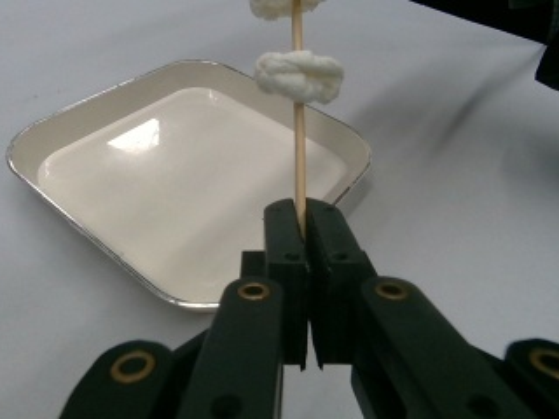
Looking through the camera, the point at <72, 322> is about 14.4 centimeters away.
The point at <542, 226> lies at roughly 22.3 centimeters from the camera.
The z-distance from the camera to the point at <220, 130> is 23.7 centimeters.
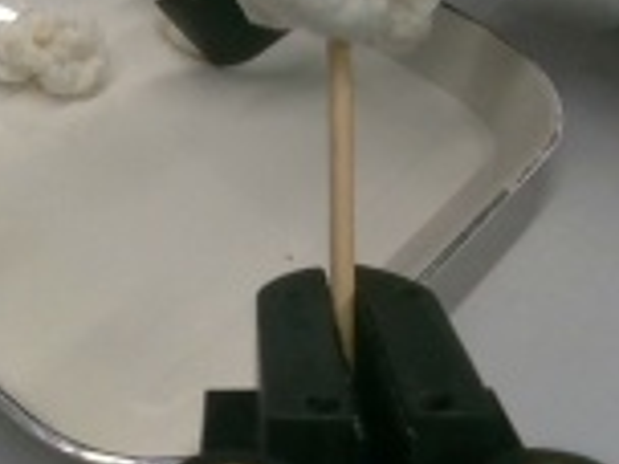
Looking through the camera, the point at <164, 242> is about 17.9 centimeters away.
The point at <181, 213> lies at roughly 18.5 centimeters from the camera.
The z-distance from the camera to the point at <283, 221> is 19.0 centimeters.
